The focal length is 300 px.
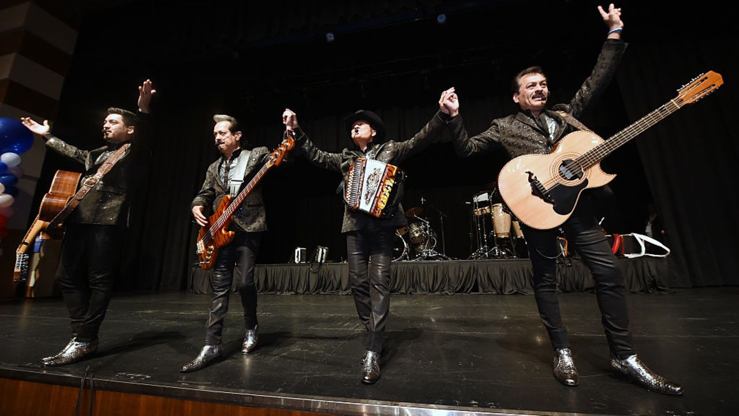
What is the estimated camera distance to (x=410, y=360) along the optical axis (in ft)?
7.20

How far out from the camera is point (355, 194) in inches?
87.0

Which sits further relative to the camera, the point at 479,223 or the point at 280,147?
the point at 479,223

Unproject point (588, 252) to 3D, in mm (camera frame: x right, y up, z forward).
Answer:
(1296, -262, 1797)

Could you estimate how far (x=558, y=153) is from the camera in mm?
1873

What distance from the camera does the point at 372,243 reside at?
228 centimetres

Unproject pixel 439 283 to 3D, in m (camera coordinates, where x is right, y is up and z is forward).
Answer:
(1.40, -1.52, 6.06)

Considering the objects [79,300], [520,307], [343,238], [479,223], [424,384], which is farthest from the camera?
[343,238]

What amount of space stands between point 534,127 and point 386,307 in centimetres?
159

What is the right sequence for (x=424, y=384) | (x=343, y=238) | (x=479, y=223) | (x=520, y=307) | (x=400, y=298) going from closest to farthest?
1. (x=424, y=384)
2. (x=520, y=307)
3. (x=400, y=298)
4. (x=479, y=223)
5. (x=343, y=238)

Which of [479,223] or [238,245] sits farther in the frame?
[479,223]

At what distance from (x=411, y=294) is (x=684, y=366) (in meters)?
4.46

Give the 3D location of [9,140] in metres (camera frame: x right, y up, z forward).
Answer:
(-5.84, 1.09, 4.91)

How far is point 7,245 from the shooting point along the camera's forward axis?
5.63 meters

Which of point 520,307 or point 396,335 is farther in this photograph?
point 520,307

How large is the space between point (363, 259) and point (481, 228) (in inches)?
308

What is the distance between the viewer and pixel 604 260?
1.75m

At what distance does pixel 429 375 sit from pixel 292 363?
986mm

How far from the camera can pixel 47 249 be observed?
611cm

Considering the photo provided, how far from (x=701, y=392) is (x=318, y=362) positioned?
7.12 ft

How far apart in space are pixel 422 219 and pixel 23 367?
701 cm

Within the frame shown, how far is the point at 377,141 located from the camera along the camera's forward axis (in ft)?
8.93

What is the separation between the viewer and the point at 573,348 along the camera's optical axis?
2.32 metres
